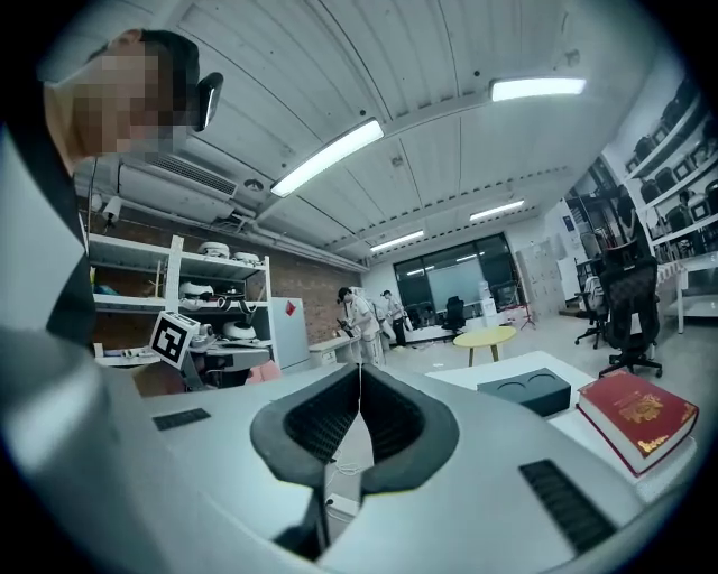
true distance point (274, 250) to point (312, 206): 1.05 m.
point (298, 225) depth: 2.99 m.
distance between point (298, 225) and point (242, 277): 1.47 m.
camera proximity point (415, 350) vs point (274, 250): Point (274, 250).
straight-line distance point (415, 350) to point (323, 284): 2.82 m.
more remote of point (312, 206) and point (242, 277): Point (312, 206).
